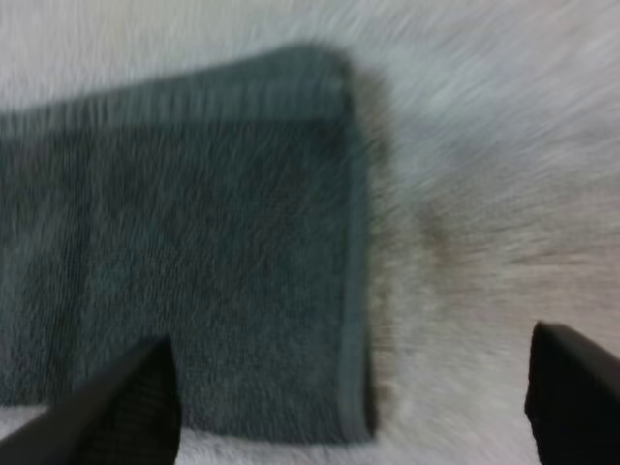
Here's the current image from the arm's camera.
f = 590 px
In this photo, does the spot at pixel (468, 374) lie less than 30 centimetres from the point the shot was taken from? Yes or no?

yes

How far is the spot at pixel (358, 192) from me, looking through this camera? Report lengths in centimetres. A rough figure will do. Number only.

23

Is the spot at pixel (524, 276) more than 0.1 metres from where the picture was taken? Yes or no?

yes

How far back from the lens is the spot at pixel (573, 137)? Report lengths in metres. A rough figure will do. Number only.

0.20

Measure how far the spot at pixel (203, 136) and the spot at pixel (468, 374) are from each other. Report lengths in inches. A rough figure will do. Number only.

6

